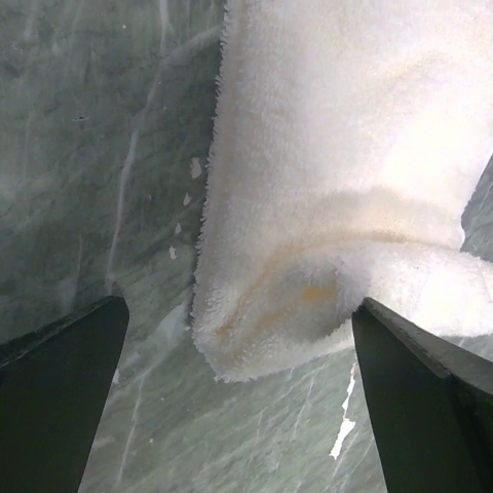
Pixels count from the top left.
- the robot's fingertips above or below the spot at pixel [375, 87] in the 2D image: below
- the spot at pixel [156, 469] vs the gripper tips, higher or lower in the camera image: lower
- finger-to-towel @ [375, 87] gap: 8.8 cm
